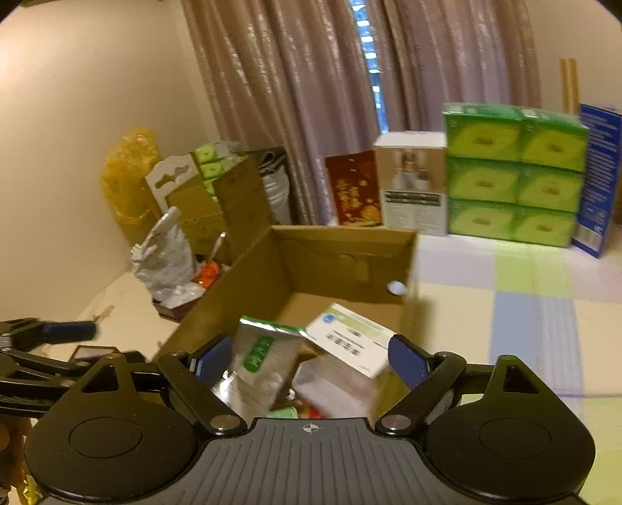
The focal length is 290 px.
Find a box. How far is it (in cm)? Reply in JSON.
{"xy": [411, 160], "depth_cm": 45.4}
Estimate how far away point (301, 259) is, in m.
0.420
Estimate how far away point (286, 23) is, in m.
1.070
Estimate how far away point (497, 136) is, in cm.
35.1
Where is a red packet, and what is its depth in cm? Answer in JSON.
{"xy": [350, 172], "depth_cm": 51.7}
